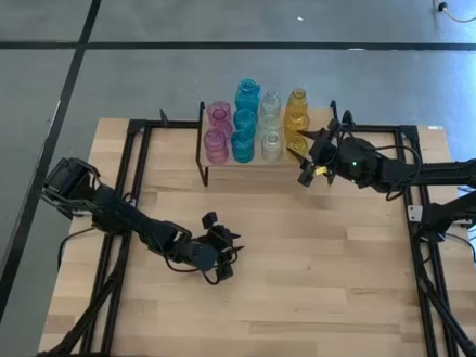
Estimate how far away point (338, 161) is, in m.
0.82
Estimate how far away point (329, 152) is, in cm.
81.2
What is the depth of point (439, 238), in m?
0.94
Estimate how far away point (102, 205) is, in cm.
69.1
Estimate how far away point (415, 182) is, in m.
0.76
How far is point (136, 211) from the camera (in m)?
0.75
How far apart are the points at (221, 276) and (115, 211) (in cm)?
32.4
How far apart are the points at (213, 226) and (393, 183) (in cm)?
44.3
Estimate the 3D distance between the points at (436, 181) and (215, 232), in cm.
52.8
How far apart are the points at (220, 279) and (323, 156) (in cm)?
41.4
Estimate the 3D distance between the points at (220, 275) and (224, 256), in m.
0.05
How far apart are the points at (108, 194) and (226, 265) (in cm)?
34.6
